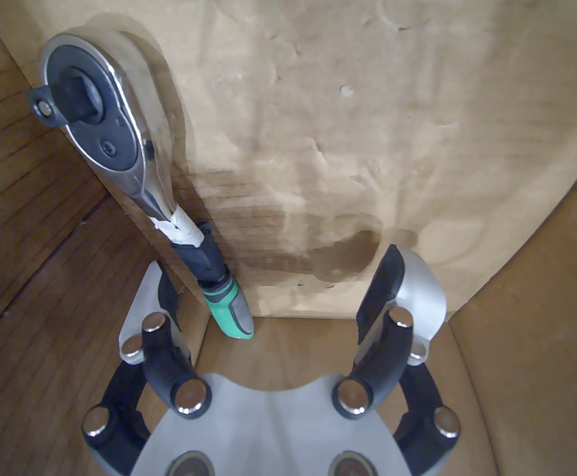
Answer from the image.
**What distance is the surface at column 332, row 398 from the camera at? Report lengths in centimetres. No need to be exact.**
6 centimetres

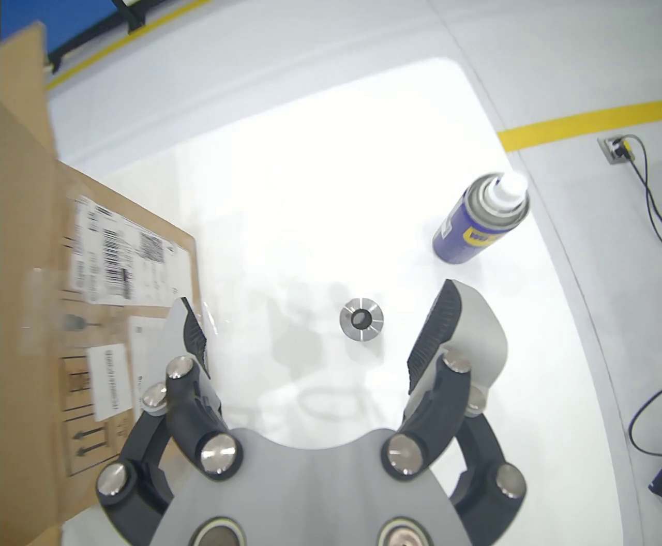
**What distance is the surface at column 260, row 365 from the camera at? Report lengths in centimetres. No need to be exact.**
27 centimetres

